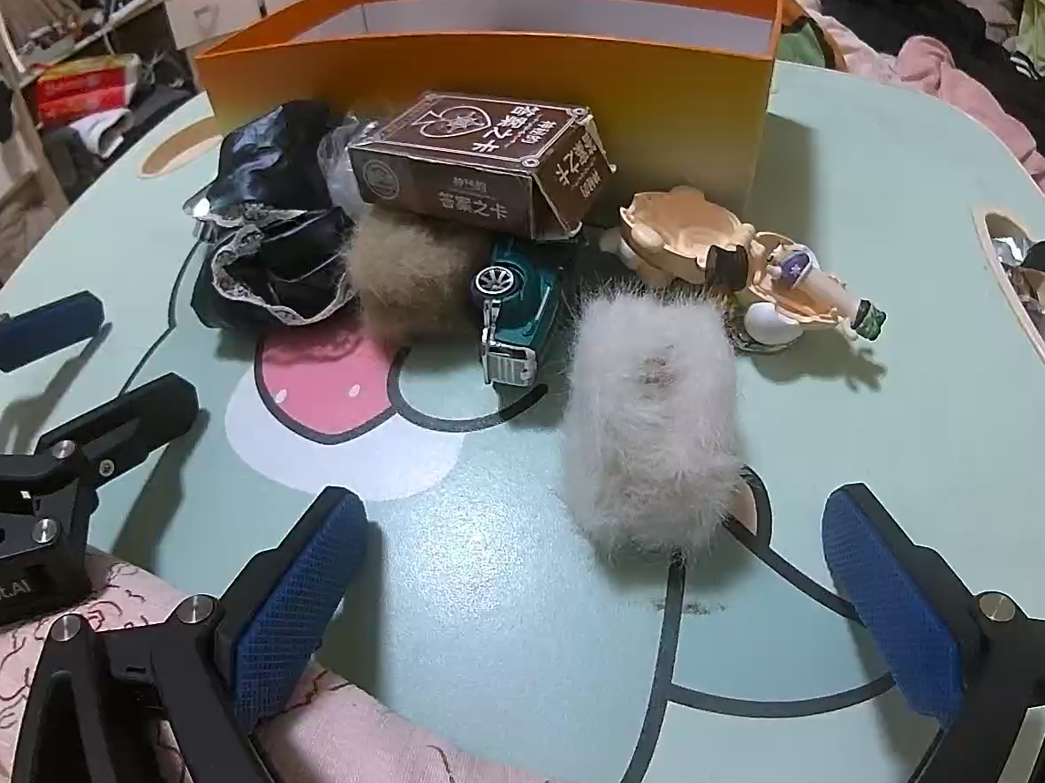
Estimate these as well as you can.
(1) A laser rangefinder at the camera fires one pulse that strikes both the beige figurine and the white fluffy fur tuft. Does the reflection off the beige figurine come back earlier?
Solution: no
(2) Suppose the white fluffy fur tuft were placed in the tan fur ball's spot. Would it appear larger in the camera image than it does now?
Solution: no
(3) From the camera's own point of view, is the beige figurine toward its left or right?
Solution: right
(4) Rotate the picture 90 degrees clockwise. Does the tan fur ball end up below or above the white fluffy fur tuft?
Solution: above
